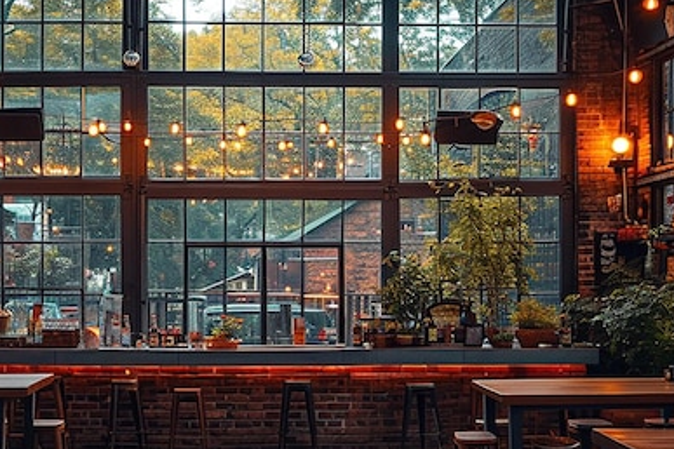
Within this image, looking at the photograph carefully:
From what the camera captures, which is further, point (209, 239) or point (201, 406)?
point (209, 239)

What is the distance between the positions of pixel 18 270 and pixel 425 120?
184 inches

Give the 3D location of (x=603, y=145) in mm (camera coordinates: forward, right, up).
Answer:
(12055, 2871, 858)

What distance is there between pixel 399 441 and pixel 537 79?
437cm

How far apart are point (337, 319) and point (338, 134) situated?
1998 mm

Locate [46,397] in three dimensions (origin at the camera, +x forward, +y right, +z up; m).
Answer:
(9.96, -2.67, -1.60)

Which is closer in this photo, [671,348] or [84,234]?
[671,348]

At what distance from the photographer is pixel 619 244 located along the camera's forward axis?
1176 cm

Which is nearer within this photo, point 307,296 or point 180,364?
point 180,364

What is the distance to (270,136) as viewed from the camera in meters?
11.9

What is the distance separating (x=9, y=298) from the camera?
11550mm

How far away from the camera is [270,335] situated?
38.5 ft

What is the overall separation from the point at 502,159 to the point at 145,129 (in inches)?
153

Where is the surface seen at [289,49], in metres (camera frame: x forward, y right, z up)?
(11.89, -0.51, 1.90)

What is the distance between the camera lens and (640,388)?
7187 mm

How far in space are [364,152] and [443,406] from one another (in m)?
3.08

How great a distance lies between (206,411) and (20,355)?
1759 mm

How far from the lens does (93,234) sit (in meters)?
11.6

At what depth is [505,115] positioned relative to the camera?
12131 millimetres

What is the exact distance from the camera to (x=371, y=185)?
1188 centimetres

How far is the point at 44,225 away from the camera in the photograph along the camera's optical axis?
1162 cm
